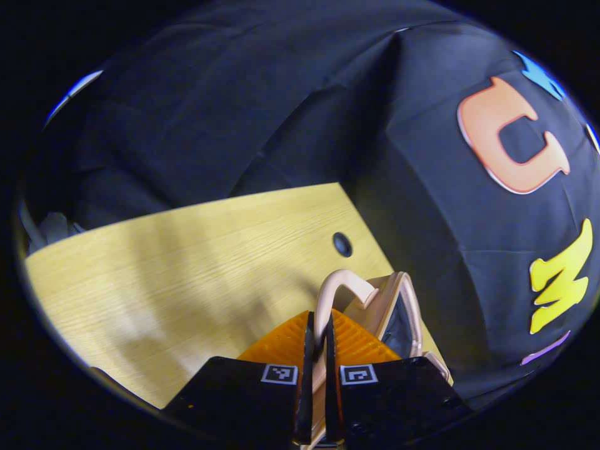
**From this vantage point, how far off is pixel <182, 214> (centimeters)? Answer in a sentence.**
It's 18.2 cm away.

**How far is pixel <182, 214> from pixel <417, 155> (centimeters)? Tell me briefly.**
Just about 39.9 cm.

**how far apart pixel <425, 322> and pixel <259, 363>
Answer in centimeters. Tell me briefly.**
About 54.2 cm.

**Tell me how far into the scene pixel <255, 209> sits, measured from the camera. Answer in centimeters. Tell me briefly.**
25.1 cm from the camera.

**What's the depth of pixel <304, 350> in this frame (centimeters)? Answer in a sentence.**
It's about 8.2 cm away.

